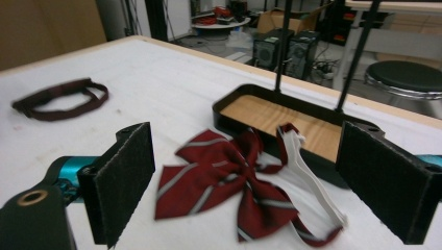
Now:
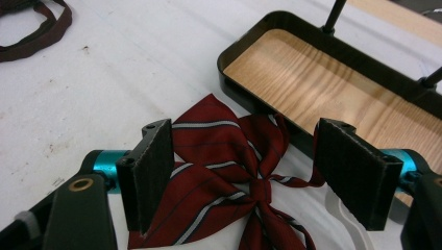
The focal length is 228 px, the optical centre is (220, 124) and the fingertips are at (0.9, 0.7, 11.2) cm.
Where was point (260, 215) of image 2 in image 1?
[250, 185]
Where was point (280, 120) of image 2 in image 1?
[255, 130]
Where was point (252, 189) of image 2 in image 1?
[242, 171]
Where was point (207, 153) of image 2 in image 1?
[209, 158]
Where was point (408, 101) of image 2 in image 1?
[334, 124]
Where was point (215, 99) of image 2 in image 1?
[210, 131]
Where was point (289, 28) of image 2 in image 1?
[254, 93]
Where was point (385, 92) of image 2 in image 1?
[319, 121]
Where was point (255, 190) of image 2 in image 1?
[244, 171]
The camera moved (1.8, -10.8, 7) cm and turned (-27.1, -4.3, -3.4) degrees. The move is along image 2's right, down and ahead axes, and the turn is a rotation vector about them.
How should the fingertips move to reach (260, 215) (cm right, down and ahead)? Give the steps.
Same point in image 1: (250, 185)
Lens distortion: small
With the camera's turn undone = (250, 185) rotated by (27.1, 4.3, 3.4) degrees = (267, 77)
Disparity in y = 77 − 215 = -138 px
Pixels from centre = 77 − 124 = -47 px
Depth = (focal length × move down − pixels from centre × move ahead) / disparity = (228 × (-10.8) − (-47) × 7) / (-138) = (-2462.4 − (-329)) / (-138) = -2133.4 / (-138) = 15.5 cm
Right of the camera = (x − centre x) × depth / focal length = (260 − 220) × 15.5 / 228 = 2.7 cm
Down from the camera = (y − centre y) × depth / focal length = (215 − 124) × 15.5 / 228 = 6.2 cm
From the fingertips = (right, down, depth) − fingertips = (2.7, 6.2, 15.5) − (0.9, 0.7, 11.2) = (1.8, 5.5, 4.3) cm
Between the fingers? no
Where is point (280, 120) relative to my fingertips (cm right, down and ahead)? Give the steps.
Same point in image 1: (255, 130)
Lens distortion: small
With the camera's turn undone = (255, 130) rotated by (27.1, 4.3, 3.4) degrees = (281, 17)
Disparity in y = 17 − 120 = -103 px
Pixels from centre = 17 − 124 = -107 px
Depth = (focal length × move down − pixels from centre × move ahead) / disparity = (228 × (-10.8) − (-107) × 7) / (-103) = (-2462.4 − (-749)) / (-103) = -1713.4 / (-103) = 16.6 cm
Right of the camera = (x − centre x) × depth / focal length = (280 − 220) × 16.6 / 228 = 4.4 cm
Down from the camera = (y − centre y) × depth / focal length = (120 − 124) × 16.6 / 228 = -0.3 cm
From the fingertips = (right, down, depth) − fingertips = (4.4, -0.3, 16.6) − (0.9, 0.7, 11.2) = (3.5, -1.0, 5.4) cm
Between the fingers? no
